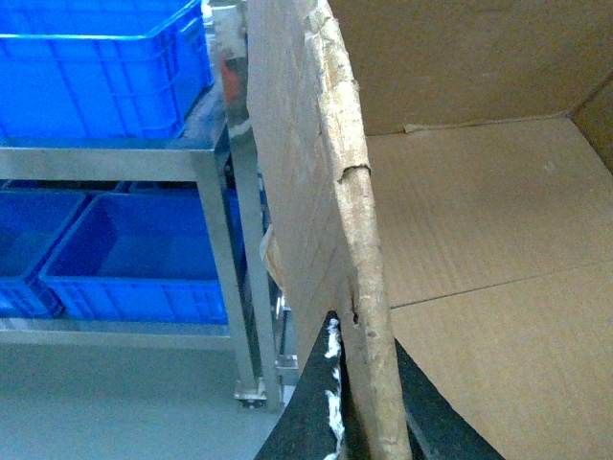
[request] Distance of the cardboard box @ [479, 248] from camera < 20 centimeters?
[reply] No.
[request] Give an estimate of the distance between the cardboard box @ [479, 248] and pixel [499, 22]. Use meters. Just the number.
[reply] 0.158
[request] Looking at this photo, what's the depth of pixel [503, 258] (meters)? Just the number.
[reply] 0.298
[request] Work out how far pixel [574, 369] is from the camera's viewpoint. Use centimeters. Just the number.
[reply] 26.1
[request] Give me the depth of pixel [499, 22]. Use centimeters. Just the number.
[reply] 25.7
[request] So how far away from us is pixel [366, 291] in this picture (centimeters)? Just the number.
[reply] 6.7
